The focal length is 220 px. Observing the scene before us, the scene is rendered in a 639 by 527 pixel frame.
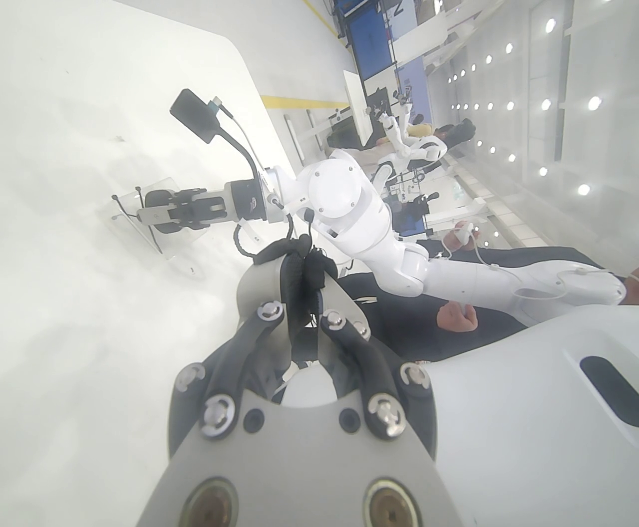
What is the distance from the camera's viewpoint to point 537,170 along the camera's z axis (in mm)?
4498

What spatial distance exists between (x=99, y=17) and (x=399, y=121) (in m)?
2.665

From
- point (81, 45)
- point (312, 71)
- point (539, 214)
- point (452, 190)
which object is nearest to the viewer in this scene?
point (81, 45)

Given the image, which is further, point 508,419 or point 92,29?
point 92,29

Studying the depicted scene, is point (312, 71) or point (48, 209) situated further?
point (312, 71)

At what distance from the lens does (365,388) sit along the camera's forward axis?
66 millimetres

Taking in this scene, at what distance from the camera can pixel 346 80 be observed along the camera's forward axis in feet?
6.003

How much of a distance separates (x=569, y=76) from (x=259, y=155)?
6.043 metres

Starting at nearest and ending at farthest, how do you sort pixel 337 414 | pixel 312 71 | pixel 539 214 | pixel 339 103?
pixel 337 414 < pixel 312 71 < pixel 339 103 < pixel 539 214

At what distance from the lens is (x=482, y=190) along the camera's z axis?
219.33 inches

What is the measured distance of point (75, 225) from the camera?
10.22 inches

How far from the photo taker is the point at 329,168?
0.284 metres

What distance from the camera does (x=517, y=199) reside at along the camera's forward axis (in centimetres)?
498.9

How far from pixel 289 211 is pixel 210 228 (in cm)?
20.3

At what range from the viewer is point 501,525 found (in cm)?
21.8

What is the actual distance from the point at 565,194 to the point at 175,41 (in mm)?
6262

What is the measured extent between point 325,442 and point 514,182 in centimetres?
707.4

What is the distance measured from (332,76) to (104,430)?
534.9 cm

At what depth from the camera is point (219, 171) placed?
1.537ft

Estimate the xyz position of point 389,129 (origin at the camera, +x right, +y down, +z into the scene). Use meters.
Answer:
(0.778, -1.254, 2.103)

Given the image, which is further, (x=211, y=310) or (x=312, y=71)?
(x=312, y=71)

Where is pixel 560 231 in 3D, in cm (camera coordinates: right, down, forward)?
(483.1, -57.9, 424.0)

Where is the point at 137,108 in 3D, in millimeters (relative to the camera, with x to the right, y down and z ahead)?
(-265, -239, 346)
